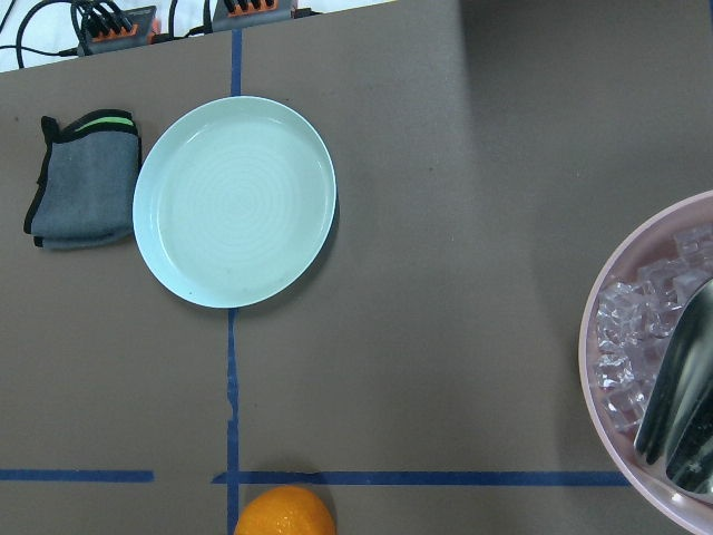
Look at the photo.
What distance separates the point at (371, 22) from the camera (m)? 0.465 meters
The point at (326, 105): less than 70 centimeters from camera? yep
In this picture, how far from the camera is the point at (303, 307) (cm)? 43.7 centimeters
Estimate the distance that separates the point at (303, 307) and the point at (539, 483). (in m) 0.226 meters
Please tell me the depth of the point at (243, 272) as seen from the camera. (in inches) 17.7 inches
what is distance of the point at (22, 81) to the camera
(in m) 0.540 meters
